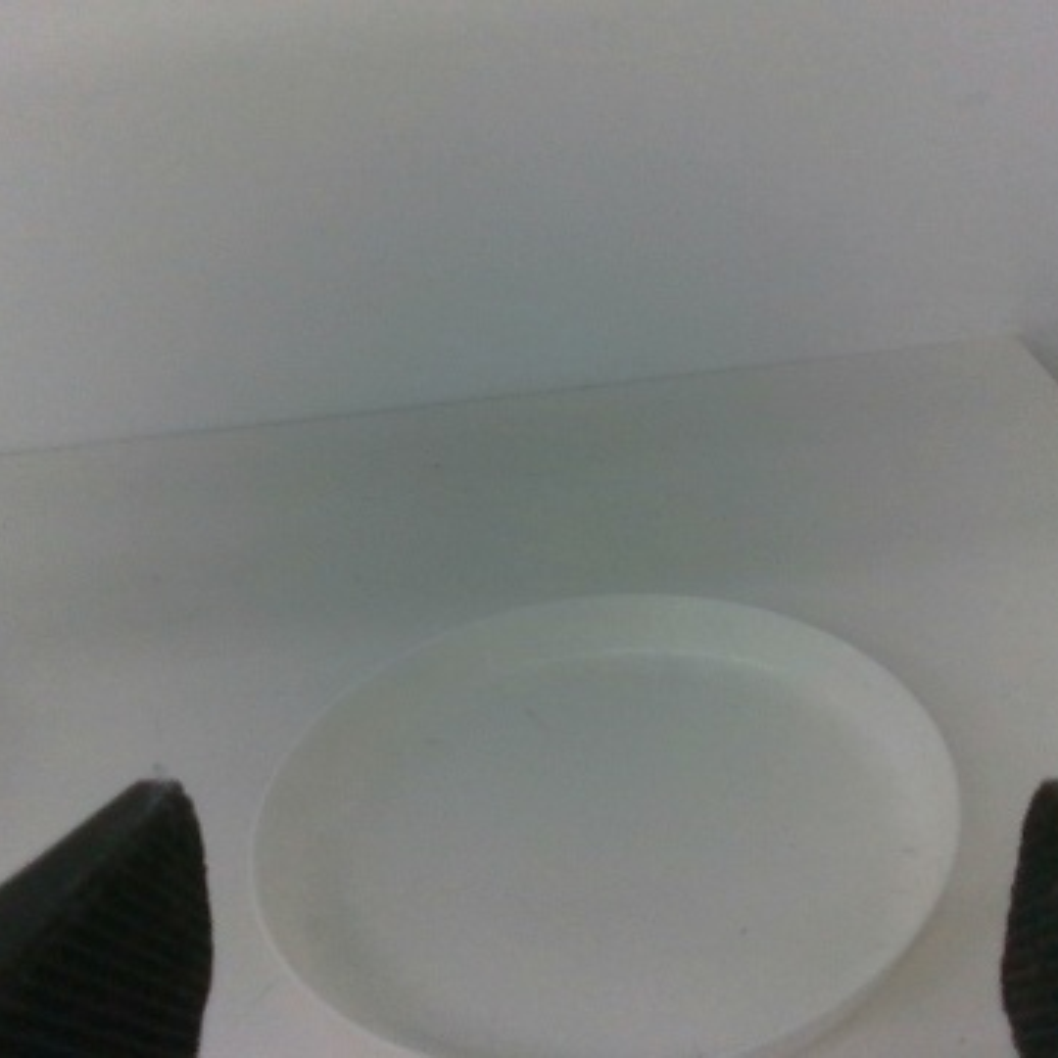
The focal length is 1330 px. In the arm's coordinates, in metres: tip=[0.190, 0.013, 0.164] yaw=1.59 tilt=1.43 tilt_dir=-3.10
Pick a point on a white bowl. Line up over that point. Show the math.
White bowl: at (615, 809)
Where the gripper would land: below the image
Offset right in the image ≈ -0.002 m
Offset up in the image ≈ 0.199 m
Image right, in the arm's axes = (cos(yaw), sin(yaw)) = (cos(1.59), sin(1.59)) = (-0.019, 1.000)
Image up, in the arm's axes = (-sin(yaw), cos(yaw)) = (-1.000, -0.019)
Move = offset right · image right + offset up · image up = -0.002 · (-0.019, 1.000) + 0.199 · (-1.000, -0.019) = (-0.199, -0.006) m
Target = tip + move = (0.190, 0.013) + (-0.199, -0.006) = (-0.009, 0.007) m
Length of the move = √((-0.199)² + (-0.006)²) = 0.199 m
Lined up before the move (within 0.02 m)? 0.199 ≥ 0.02, so no
